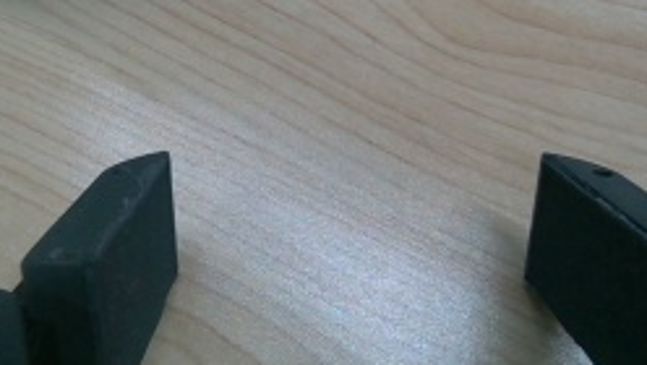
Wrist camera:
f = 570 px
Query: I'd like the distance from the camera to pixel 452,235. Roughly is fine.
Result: 111 millimeters
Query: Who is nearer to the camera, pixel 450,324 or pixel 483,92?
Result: pixel 450,324
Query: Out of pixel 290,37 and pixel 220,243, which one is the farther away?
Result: pixel 290,37
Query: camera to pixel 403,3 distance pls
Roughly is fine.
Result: 139 millimeters
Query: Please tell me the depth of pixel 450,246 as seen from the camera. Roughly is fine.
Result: 110 millimeters
